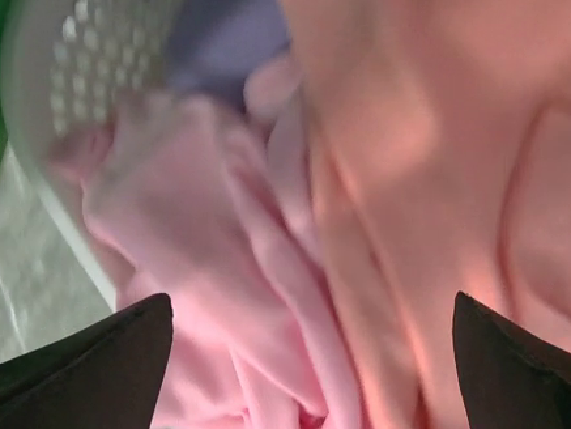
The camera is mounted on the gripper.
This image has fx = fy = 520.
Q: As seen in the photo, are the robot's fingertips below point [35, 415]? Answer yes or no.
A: No.
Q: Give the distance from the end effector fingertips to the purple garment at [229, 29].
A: The gap from the gripper tips to the purple garment at [229, 29] is around 0.14 metres.
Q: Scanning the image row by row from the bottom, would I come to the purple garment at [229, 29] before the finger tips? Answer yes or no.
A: No.
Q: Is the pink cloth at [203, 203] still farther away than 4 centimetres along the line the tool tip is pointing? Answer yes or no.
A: Yes
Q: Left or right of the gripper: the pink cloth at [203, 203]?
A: To reach the pink cloth at [203, 203], the hand has to go left.
